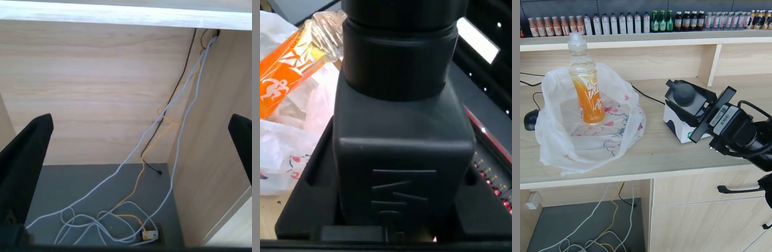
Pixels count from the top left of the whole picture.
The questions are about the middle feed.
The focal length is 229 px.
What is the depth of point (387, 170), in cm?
6.4
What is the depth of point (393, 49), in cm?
6.0
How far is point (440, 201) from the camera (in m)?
0.073
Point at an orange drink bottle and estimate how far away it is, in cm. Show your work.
Position in the image: (277, 73)
Edge pixels: (279, 45), (306, 79)
Size in pixels = sqrt((306 - 279)^2 + (79 - 45)^2) = 43 px
Physical size: about 5.3 cm
Depth = focal length * physical size / size in pixels = 229 * 5.3 / 43 = 28.2 cm
